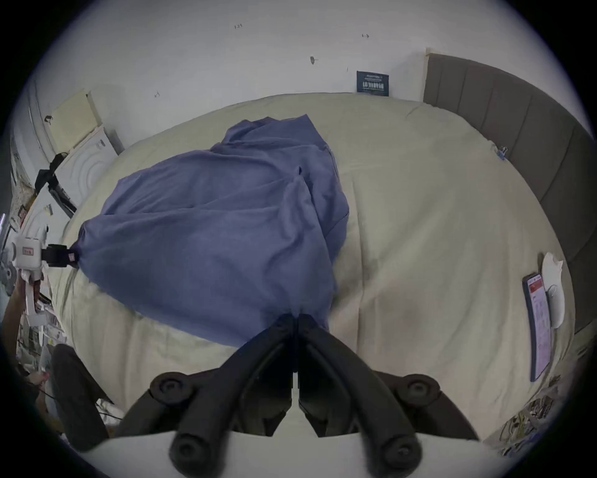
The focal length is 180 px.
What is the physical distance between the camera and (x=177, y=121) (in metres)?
0.803

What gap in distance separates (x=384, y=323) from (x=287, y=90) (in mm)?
1036

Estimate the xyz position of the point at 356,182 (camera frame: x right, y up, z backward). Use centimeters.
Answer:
(7.6, 7.4, -21.5)

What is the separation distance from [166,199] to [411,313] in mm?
362

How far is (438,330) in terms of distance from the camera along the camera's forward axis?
0.111 m

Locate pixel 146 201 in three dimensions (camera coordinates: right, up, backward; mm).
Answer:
(-284, 71, -247)

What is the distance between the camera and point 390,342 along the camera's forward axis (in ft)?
0.381

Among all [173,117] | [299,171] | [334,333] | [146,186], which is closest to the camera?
[334,333]

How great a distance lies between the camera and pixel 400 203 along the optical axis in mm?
187

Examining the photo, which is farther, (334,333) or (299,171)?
(299,171)

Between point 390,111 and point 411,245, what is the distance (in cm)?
48.6

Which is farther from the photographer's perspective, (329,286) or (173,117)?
(173,117)

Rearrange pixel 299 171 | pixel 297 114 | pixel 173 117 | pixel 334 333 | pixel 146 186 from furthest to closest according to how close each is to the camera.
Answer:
pixel 173 117
pixel 297 114
pixel 146 186
pixel 299 171
pixel 334 333

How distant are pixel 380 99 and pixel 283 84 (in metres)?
0.497

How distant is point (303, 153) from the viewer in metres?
0.233

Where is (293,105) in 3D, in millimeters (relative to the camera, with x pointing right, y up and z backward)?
(-19, 469, -502)

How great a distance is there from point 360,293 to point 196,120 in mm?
982

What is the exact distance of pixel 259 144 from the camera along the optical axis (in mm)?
259

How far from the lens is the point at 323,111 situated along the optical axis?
40.6cm

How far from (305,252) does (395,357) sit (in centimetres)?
12.0

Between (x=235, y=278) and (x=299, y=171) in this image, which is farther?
(x=299, y=171)

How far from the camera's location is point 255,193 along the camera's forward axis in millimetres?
204

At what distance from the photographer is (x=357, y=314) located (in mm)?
133
